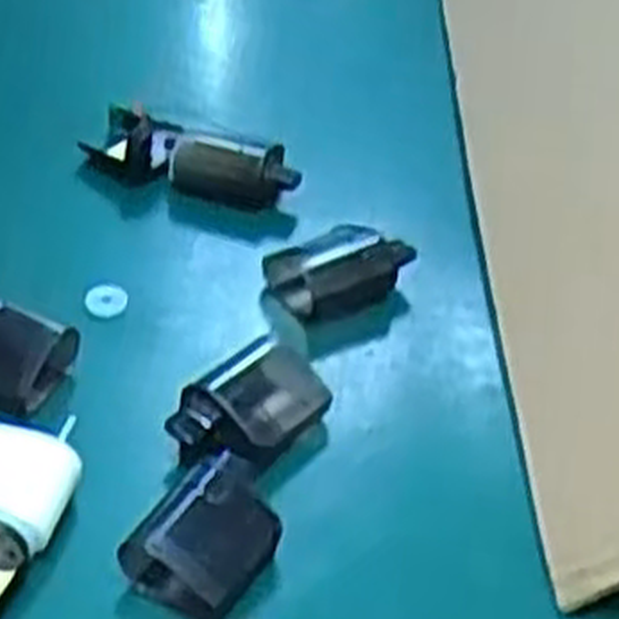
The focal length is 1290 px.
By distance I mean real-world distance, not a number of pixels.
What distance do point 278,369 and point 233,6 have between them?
656 millimetres

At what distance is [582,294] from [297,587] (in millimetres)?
300

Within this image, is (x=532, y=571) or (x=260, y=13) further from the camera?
(x=260, y=13)

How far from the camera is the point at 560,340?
2.264ft

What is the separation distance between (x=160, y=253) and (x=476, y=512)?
0.630ft

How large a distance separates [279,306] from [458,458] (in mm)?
101

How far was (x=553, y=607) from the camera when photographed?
414mm

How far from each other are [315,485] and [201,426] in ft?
0.159

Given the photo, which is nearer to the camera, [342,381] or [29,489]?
[29,489]

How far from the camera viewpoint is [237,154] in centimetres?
57.7

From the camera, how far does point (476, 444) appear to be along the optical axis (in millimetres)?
471

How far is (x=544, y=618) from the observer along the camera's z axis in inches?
16.24

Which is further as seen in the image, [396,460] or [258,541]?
[396,460]

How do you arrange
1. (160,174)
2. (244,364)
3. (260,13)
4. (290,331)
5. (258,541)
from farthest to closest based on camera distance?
(260,13), (160,174), (290,331), (244,364), (258,541)

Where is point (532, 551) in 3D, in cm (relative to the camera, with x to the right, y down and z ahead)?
(7.3, 8.0, 42.9)

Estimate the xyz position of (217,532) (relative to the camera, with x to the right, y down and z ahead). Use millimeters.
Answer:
(-29, 70, 403)

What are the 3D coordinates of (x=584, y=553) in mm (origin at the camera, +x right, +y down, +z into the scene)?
(88, 78, 419)

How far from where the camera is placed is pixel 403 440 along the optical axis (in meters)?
0.473

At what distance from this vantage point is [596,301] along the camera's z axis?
2.193 ft

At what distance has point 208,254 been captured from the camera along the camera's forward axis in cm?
55.4

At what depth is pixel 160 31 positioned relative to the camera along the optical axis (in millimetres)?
1111

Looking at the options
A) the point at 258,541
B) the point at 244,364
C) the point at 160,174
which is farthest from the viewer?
the point at 160,174

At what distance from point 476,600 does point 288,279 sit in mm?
162
